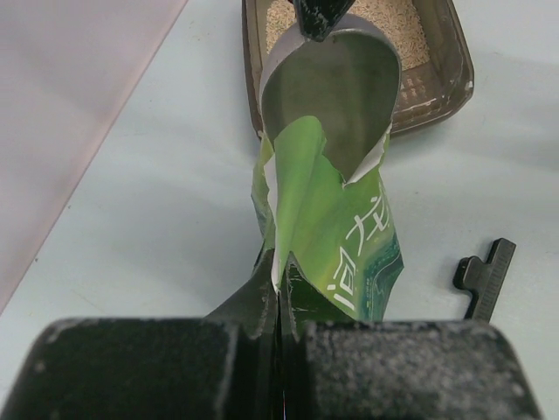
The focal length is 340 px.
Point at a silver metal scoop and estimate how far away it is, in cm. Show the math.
Position in the image: (341, 79)
Edge pixels: (269, 54), (390, 118)
Size in the image = √((390 − 269)² + (118 − 54)²) = 137 px
Actual size ≈ 8.0 cm
Depth = focal length × actual size / size in the image = 340 × 8.0 / 137 = 19.9 cm
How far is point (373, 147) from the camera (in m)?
0.211
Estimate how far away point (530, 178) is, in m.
0.380
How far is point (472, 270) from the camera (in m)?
0.348
